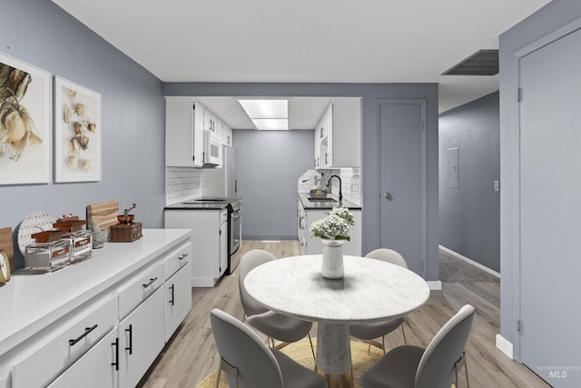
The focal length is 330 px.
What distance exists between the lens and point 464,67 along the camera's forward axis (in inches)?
140

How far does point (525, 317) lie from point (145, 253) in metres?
2.75

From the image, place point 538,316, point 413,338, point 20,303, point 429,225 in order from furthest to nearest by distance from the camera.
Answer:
point 429,225, point 413,338, point 538,316, point 20,303

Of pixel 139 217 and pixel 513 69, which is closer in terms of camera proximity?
pixel 513 69

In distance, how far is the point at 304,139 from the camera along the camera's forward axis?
7.07 m

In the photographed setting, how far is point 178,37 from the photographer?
279cm

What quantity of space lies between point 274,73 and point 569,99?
2641mm

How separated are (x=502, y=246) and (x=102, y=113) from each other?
3.48 meters

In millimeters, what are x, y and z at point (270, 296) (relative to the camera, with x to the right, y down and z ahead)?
(-96, 502, 1616)

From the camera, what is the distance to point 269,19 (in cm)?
246

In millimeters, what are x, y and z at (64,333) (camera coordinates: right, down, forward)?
(-929, 575, 1359)

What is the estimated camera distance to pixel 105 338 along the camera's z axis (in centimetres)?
168

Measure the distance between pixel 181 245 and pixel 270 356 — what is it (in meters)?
1.85

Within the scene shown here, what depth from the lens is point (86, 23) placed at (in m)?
2.51

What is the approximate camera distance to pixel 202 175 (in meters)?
5.70

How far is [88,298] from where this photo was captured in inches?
59.2

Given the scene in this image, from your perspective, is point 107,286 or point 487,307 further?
point 487,307

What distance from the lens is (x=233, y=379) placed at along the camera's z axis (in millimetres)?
1356

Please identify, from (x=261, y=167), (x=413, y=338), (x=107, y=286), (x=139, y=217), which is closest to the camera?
(x=107, y=286)

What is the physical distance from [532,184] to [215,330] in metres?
2.34

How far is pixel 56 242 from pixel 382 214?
332 centimetres

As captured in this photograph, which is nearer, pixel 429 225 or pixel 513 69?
pixel 513 69

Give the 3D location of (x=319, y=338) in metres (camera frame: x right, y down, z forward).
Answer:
(0.16, 0.83, 1.91)
